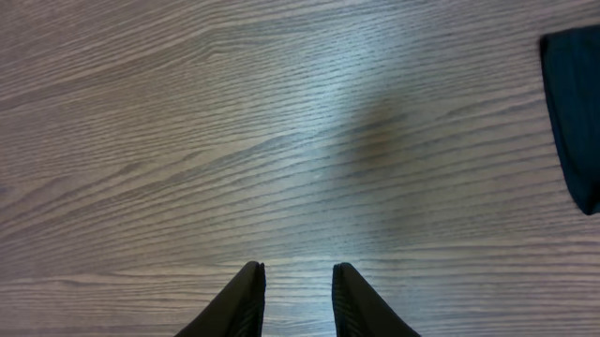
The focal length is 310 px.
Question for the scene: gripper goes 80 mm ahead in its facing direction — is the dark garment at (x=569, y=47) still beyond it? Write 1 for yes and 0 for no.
1

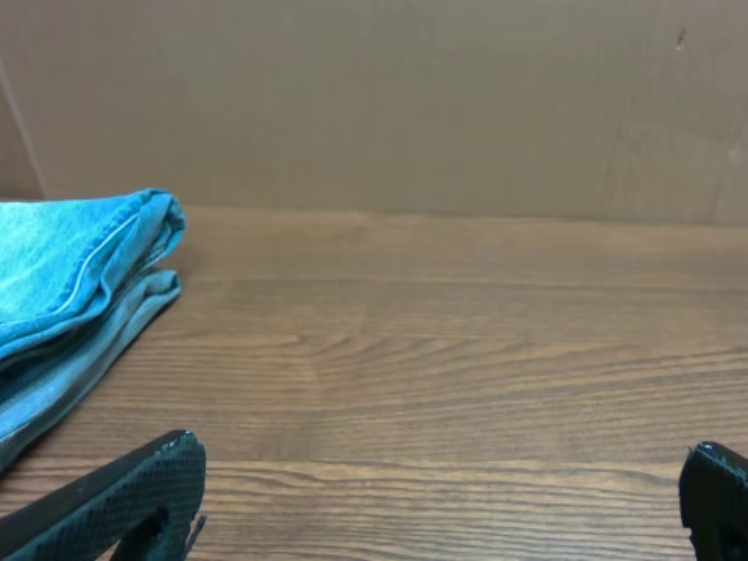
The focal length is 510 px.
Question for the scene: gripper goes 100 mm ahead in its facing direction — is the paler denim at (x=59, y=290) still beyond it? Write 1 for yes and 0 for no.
1

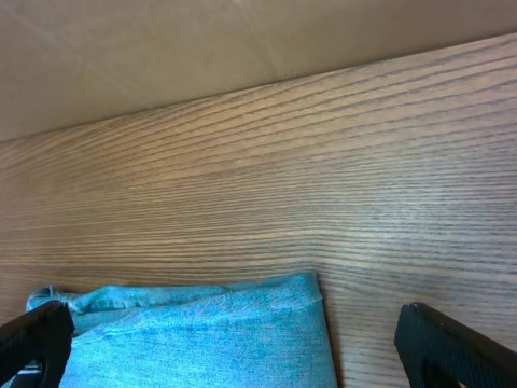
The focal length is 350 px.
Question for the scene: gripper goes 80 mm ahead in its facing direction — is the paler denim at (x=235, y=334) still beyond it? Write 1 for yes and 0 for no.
1

